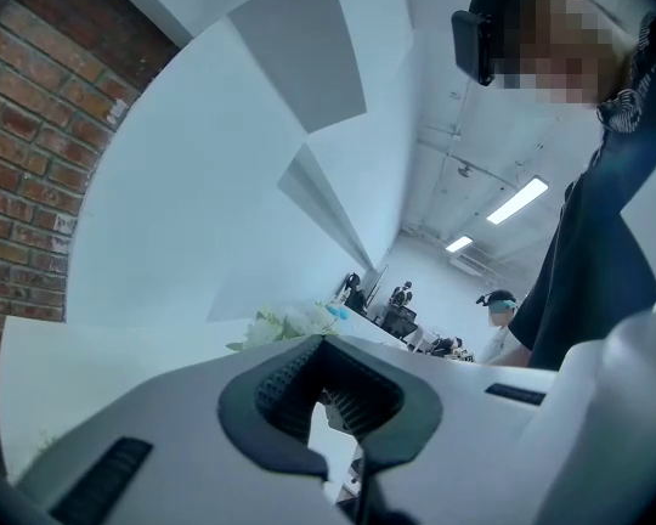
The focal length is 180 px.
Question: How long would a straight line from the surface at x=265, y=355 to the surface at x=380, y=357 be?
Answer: 5 cm

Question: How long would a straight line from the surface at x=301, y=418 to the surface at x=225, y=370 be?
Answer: 5 cm

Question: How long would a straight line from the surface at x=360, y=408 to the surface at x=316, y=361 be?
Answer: 3 cm

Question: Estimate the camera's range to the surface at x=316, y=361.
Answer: 10 cm

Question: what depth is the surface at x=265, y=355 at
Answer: 8 cm

